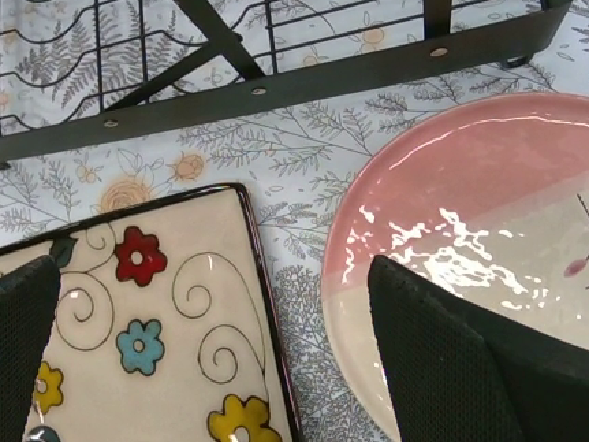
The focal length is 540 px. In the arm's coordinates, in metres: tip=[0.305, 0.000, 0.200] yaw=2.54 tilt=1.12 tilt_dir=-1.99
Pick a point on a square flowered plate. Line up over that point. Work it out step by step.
Square flowered plate: pixel (163, 418)
Where the gripper would land: (320, 295)
Gap right in the image ≈ -0.100 m
Gap up in the image ≈ -0.075 m
Image right, in the arm's axes = (cos(yaw), sin(yaw)) = (cos(2.54), sin(2.54)) = (-0.824, 0.566)
Image up, in the arm's axes = (-sin(yaw), cos(yaw)) = (-0.566, -0.824)
Move = gap right × image right + gap up × image up = -0.100 × (-0.824, 0.566) + (-0.075) × (-0.566, -0.824) = (0.125, 0.005) m
Target = tip + move = (0.305, 0.000) + (0.125, 0.005) = (0.430, 0.005) m
Distance to move = √(0.125² + 0.005²) = 0.125 m
Lined up before moving (within 0.02 m)? 0.125 ≥ 0.02, so no
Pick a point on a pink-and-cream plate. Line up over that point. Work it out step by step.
Pink-and-cream plate: pixel (511, 199)
Where the gripper would land: (320, 295)
Gap right in the image ≈ 0.105 m
Gap up in the image ≈ 0.050 m
Image right, in the arm's axes = (cos(yaw), sin(yaw)) = (cos(2.54), sin(2.54)) = (-0.824, 0.566)
Image up, in the arm's axes = (-sin(yaw), cos(yaw)) = (-0.566, -0.824)
Move = gap right × image right + gap up × image up = 0.105 × (-0.824, 0.566) + 0.050 × (-0.566, -0.824) = (-0.115, 0.018) m
Target = tip + move = (0.305, 0.000) + (-0.115, 0.018) = (0.190, 0.018) m
Distance to move = √((-0.115)² + 0.018²) = 0.116 m
Lined up before moving (within 0.02 m)? 0.116 ≥ 0.02, so no
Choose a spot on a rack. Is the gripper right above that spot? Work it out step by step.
Rack: pixel (99, 4)
Where the gripper would land: (320, 295)
Gap right in the image ≈ -0.162 m
Gap up in the image ≈ 0.222 m
Image right, in the arm's axes = (cos(yaw), sin(yaw)) = (cos(2.54), sin(2.54)) = (-0.824, 0.566)
Image up, in the arm's axes = (-sin(yaw), cos(yaw)) = (-0.566, -0.824)
Move = gap right × image right + gap up × image up = -0.162 × (-0.824, 0.566) + 0.222 × (-0.566, -0.824) = (0.008, -0.275) m
Target = tip + move = (0.305, 0.000) + (0.008, -0.275) = (0.313, -0.275) m
Distance to move = √(0.008² + (-0.275)²) = 0.275 m
Lined up (within 0.02 m)? 0.275 ≥ 0.02, so no
